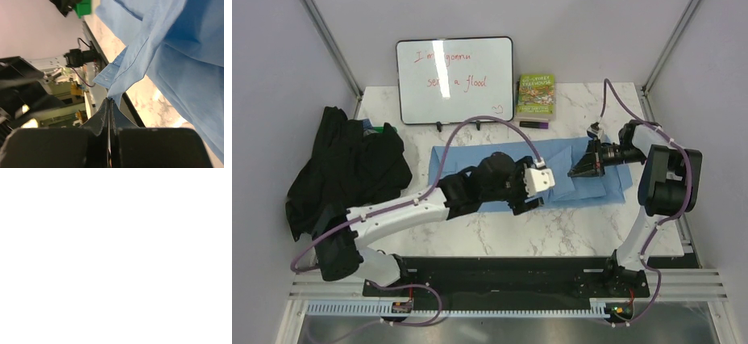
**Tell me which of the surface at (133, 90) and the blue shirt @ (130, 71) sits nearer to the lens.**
the blue shirt @ (130, 71)

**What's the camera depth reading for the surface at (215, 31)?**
13.9 centimetres

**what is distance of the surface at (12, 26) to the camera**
74.5 centimetres

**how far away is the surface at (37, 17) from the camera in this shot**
76.5 centimetres

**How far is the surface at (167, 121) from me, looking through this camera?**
26.5 centimetres

